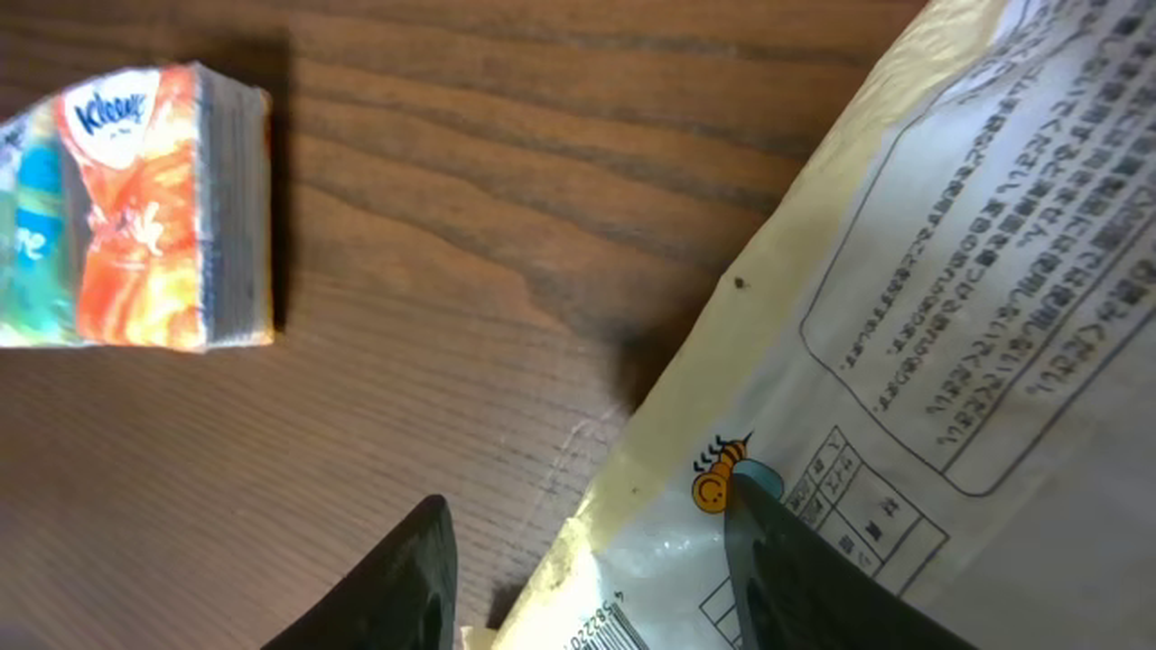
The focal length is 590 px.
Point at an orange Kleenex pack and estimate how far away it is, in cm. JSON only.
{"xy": [134, 156], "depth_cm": 14.9}
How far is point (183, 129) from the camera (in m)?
0.144
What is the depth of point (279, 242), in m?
0.171
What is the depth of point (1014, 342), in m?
0.086
